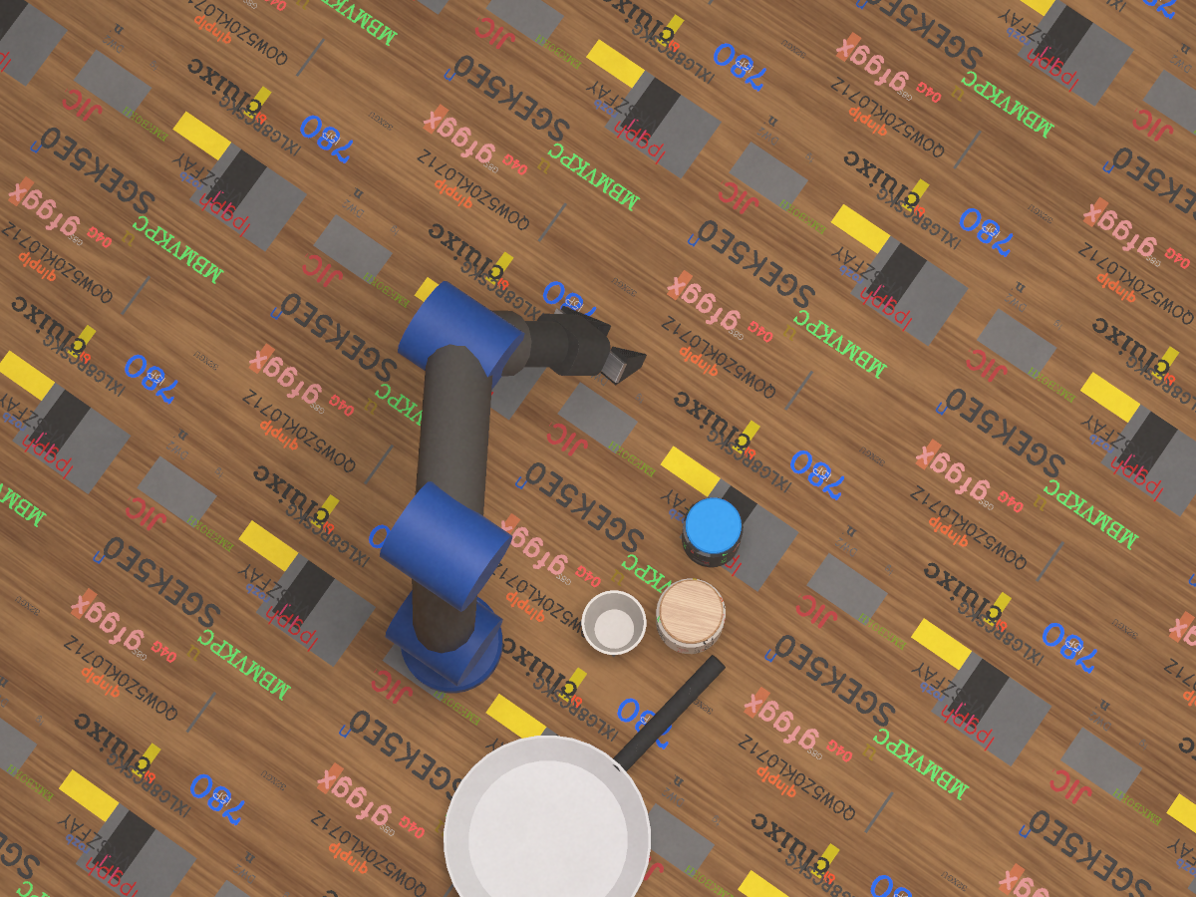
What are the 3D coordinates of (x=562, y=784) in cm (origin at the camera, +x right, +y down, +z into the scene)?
(-4.1, 39.4, 371.5)

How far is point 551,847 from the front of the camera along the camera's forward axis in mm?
3704

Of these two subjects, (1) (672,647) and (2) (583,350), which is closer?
(2) (583,350)

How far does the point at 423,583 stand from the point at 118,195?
0.910m

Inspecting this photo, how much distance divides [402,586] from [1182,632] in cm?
92.2

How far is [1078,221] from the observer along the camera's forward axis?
381.8 centimetres

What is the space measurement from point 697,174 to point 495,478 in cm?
44.2

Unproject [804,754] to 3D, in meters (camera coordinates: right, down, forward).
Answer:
(0.243, 0.359, 3.722)

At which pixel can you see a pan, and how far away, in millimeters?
(558, 814), 3710 millimeters

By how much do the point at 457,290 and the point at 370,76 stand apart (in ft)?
2.092

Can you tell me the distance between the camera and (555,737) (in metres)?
3.683

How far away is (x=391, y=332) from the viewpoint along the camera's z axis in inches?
149.84

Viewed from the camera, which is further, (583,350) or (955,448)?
(955,448)

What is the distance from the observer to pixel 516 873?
370.0 cm

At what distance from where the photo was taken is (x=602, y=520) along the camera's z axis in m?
3.768

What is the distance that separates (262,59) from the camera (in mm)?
3861

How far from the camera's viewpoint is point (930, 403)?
3786 millimetres
